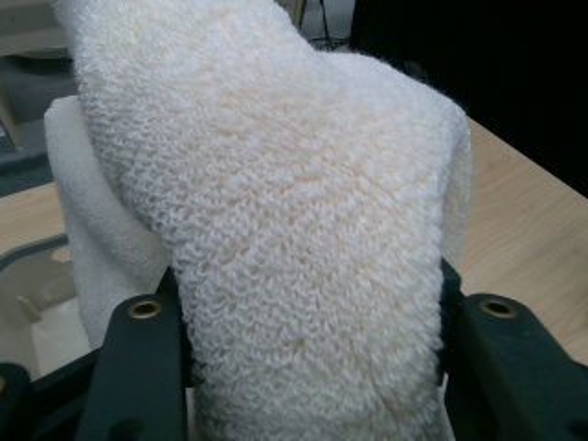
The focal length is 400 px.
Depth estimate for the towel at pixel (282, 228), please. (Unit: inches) ~2.8 inches.
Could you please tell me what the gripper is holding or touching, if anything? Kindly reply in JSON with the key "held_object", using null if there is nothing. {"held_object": "white towel"}
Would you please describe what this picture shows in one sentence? A looped, white terry cloth is bunched up between the dark jaws of a gripper, with a light wood-look surface and part of a pale container behind it.
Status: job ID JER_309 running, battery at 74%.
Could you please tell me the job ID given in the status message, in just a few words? The job ID is JER_309.
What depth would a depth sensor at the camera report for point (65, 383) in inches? ~2.5 inches.
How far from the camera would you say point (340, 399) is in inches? ~2.7 inches.
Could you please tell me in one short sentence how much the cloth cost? I'm afraid I can't tell its price from a photo.
